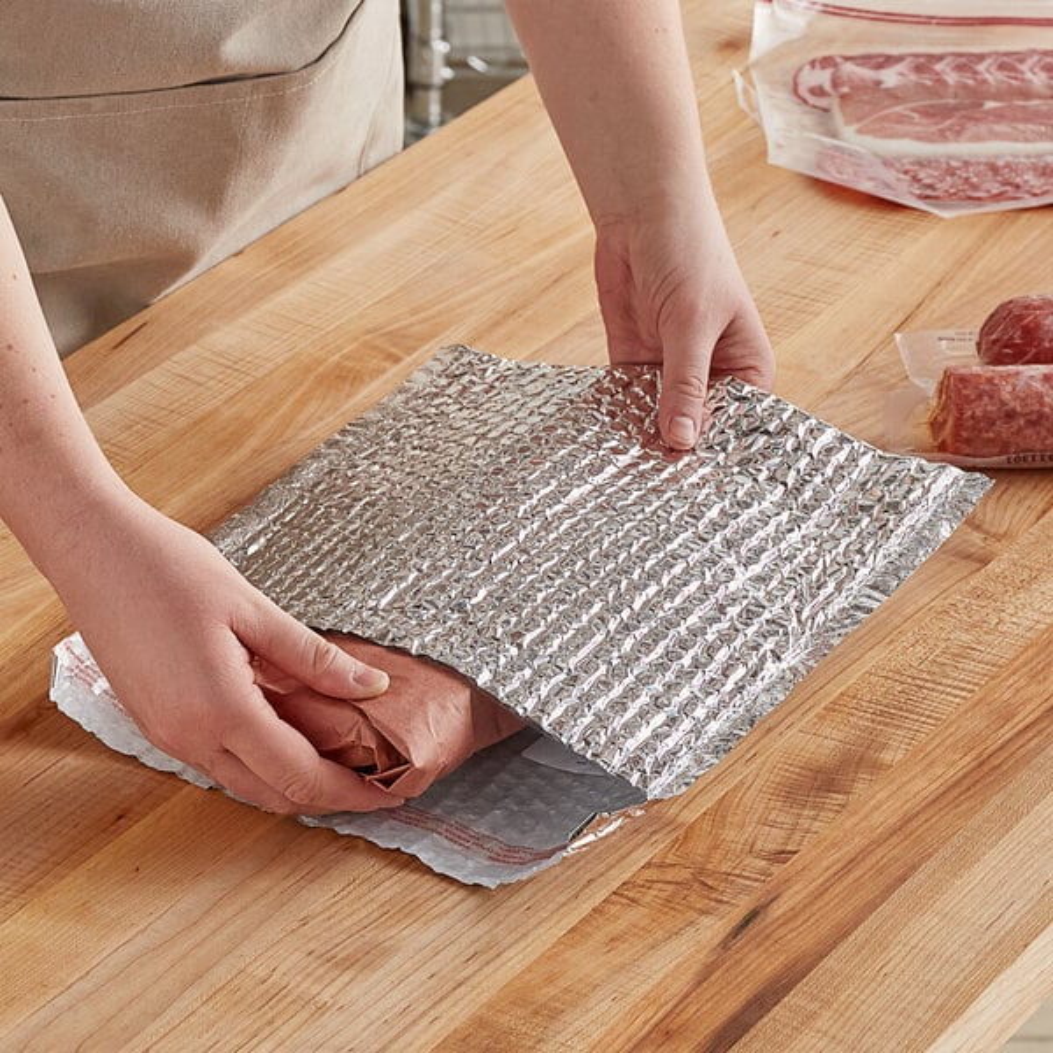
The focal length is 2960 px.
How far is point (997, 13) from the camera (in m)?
1.684
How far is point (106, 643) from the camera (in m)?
1.151
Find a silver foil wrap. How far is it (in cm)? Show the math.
Location: (599, 548)
Endpoints: (230, 522), (909, 569)
Span in the image = √((909 - 230)² + (569 - 522)²) = 681 px
Physical span ≈ 29.0 cm
Depth = focal length × physical span / span in the image = 2960 × 29.0 / 681 = 126.0 cm
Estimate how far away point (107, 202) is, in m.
1.441
